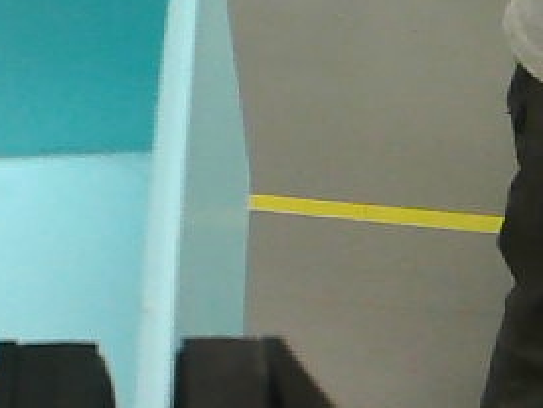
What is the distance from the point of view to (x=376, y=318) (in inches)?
73.03

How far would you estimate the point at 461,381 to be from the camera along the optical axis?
5.728 ft

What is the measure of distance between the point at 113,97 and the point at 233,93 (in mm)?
42

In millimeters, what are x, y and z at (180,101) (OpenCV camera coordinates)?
(-12, -14, 128)

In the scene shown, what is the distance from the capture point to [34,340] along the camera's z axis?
22.5 cm

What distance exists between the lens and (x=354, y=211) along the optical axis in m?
2.094

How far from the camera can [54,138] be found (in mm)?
245

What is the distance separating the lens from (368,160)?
2.260 m

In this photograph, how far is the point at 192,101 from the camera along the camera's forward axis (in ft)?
0.432

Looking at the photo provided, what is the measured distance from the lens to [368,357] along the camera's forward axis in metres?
1.753

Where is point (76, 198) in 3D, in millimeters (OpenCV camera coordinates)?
(-49, -1, 245)

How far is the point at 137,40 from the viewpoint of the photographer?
0.696 ft

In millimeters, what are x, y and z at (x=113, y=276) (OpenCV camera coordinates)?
(-38, 18, 234)
